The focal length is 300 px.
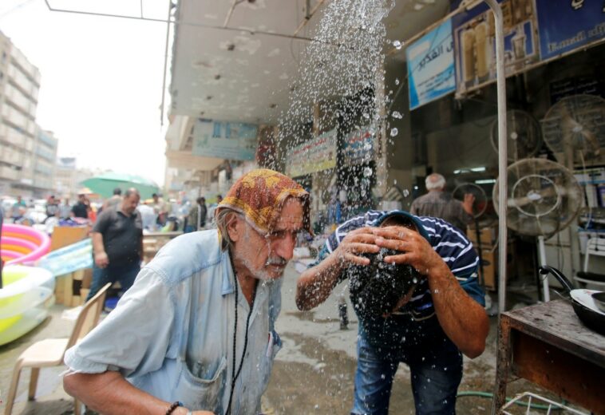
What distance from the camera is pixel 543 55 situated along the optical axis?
140 inches

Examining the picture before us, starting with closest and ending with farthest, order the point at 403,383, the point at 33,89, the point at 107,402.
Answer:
the point at 107,402, the point at 403,383, the point at 33,89

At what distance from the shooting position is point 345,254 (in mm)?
1394

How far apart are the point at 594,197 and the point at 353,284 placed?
575cm

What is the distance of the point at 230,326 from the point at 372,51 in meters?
5.99

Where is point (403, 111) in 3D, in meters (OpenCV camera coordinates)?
(2.51, -2.39, 7.40)

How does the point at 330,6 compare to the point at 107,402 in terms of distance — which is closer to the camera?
the point at 107,402

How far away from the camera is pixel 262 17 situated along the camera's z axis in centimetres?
577

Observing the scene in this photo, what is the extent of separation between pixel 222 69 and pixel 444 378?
26.5 ft

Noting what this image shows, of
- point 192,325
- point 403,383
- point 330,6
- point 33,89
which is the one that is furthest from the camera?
point 33,89

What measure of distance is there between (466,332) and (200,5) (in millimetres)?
6478

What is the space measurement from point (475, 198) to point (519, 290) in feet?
7.04

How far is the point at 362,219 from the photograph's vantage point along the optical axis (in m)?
1.93

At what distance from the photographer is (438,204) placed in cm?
482

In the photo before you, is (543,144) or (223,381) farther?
(543,144)

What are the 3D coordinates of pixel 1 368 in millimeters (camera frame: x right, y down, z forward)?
(-3660, 1953, 3609)

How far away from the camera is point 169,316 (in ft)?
3.52

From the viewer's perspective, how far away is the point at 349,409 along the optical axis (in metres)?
2.71

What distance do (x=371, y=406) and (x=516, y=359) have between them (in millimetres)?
908

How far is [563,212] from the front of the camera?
3590mm

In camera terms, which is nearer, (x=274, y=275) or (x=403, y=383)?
(x=274, y=275)

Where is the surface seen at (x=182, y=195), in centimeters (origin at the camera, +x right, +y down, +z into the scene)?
(-1185, -122, 2931)

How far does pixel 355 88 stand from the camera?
6703 millimetres
